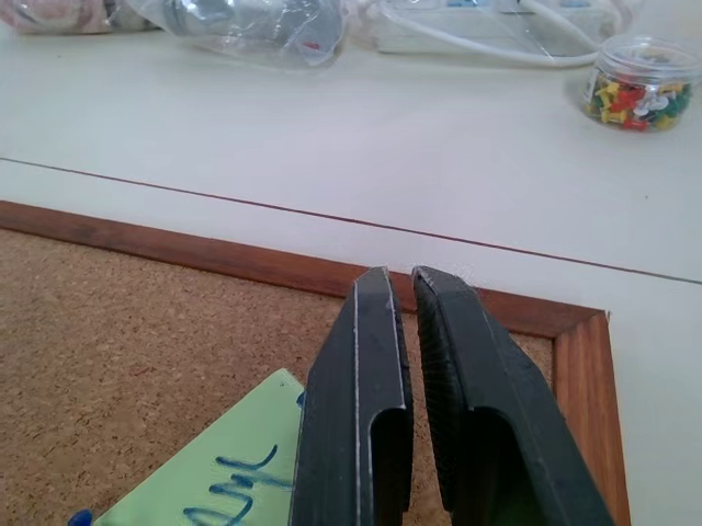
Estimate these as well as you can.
> So how far is the spot at pixel column 134, row 369 from the spot at pixel column 208, row 423?
Options: 4 centimetres | 15 centimetres | 8 centimetres
4 centimetres
> Between the spot at pixel column 586, row 261 and the spot at pixel column 192, row 478, which is nearer the lens?
Options: the spot at pixel column 586, row 261 | the spot at pixel column 192, row 478
the spot at pixel column 192, row 478
> Could you work out the distance between the spot at pixel column 97, row 354 and the spot at pixel column 554, row 75?
Options: 36 centimetres | 60 centimetres
36 centimetres
> How far are the spot at pixel column 586, row 261 and the spot at pixel column 192, row 478 from each other?
Options: 6 centimetres | 11 centimetres | 18 centimetres | 30 centimetres
18 centimetres
